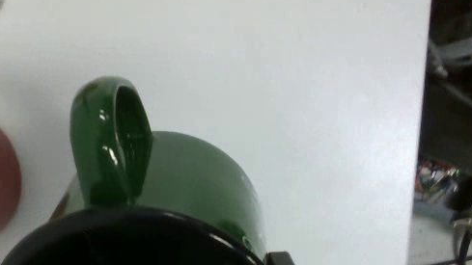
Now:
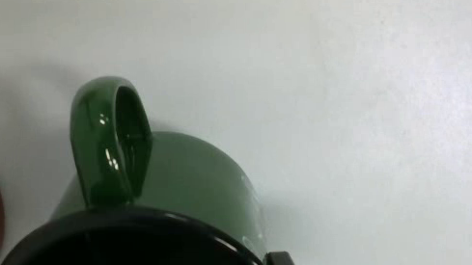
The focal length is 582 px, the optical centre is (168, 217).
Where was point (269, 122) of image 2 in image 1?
[217, 108]
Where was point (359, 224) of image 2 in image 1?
[287, 186]
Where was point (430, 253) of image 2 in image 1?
[342, 210]
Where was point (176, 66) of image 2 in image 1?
[147, 66]
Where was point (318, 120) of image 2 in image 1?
[253, 107]
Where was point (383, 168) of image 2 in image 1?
[303, 143]
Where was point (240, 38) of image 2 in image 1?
[194, 46]
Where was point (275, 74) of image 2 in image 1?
[220, 73]
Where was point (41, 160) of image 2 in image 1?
[47, 137]
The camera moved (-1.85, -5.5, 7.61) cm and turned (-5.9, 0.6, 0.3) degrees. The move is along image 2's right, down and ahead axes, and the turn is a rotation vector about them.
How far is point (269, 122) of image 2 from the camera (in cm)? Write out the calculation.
Same point in image 1: (217, 108)
Lens distortion: small
Without the rotation = (217, 108) rotated by (5.9, -0.6, -0.3) degrees = (211, 44)
Disparity in y = 44 - 122 = -78 px
Pixels from centre = 44 - 217 = -173 px
Depth = (focal length × move down - pixels from centre × move ahead) / disparity = (582 × (-5.5) - (-173) × 7.61) / (-78) = (-3201 - (-1316.53)) / (-78) = -1884.47 / (-78) = 24.2 cm
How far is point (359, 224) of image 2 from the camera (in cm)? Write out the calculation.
Same point in image 1: (287, 186)
Lens distortion: small
Without the rotation = (287, 186) rotated by (5.9, -0.6, -0.3) degrees = (282, 125)
Disparity in y = 125 - 224 = -99 px
Pixels from centre = 125 - 217 = -92 px
Depth = (focal length × move down - pixels from centre × move ahead) / disparity = (582 × (-5.5) - (-92) × 7.61) / (-99) = (-3201 - (-700.12)) / (-99) = -2500.88 / (-99) = 25.3 cm
